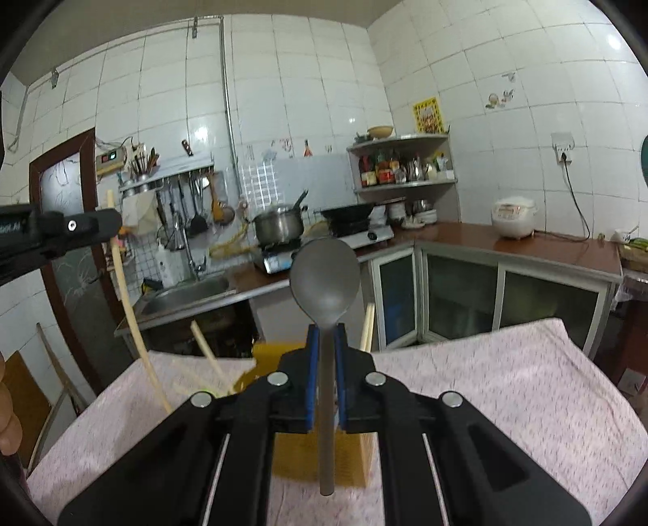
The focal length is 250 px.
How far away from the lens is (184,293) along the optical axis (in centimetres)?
107.8

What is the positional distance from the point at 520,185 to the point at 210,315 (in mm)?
1814

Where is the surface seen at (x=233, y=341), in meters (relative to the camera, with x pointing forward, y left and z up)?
(1.401, 0.553, -0.462)

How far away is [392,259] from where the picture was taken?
4.197 ft

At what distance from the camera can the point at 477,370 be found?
1.134 feet

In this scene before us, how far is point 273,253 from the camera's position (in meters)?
1.115

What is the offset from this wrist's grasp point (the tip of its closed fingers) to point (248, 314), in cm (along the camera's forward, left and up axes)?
(90.5, 33.0, -17.7)

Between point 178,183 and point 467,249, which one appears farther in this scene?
point 178,183

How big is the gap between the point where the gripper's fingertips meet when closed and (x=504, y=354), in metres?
0.422

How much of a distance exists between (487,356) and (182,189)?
1.489 meters

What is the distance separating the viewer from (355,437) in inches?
6.87

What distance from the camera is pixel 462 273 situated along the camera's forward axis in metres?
1.127

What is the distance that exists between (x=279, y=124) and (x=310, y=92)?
1.244 feet

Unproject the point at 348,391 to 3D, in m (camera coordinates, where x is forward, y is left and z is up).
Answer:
(0.078, -0.008, -0.043)

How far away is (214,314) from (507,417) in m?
1.070

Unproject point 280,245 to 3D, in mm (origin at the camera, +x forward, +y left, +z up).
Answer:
(1234, 223, 100)

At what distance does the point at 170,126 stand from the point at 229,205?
2.215ft

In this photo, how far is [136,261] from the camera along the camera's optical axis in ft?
3.903

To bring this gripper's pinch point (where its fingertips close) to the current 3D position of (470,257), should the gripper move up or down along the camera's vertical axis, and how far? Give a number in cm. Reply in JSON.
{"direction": "up", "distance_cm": 7.5}

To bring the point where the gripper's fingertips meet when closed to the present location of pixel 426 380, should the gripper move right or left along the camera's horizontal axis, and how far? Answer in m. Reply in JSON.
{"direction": "right", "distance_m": 0.169}

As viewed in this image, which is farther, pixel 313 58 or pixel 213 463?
pixel 313 58

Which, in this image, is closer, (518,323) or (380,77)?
(518,323)

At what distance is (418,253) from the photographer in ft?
4.333

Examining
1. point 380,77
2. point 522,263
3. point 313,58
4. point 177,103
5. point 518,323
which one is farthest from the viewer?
point 380,77

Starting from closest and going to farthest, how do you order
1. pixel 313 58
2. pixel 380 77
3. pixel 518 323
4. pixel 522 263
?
pixel 522 263 → pixel 518 323 → pixel 313 58 → pixel 380 77

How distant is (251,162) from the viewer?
1.418 meters

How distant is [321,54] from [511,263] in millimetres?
1961
